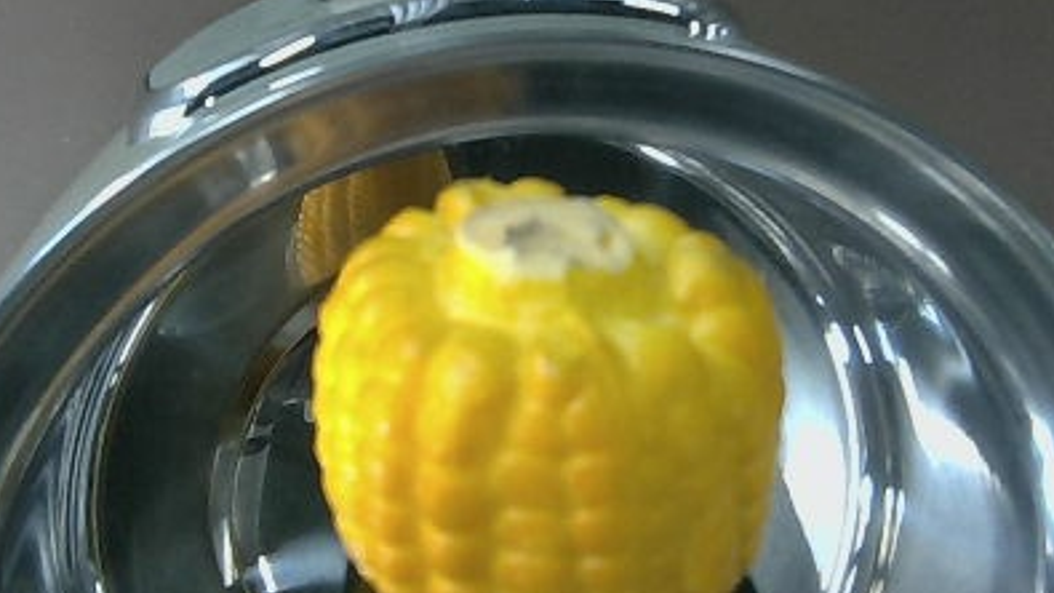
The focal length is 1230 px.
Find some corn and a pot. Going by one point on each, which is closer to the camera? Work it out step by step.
Corn: at (548, 369), depth ≈ 11.5 cm
Pot: at (97, 527), depth ≈ 27.3 cm
Comparison: 11.5 < 27.3
Answer: corn
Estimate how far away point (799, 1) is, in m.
0.337
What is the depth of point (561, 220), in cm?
12.9
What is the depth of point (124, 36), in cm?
32.2
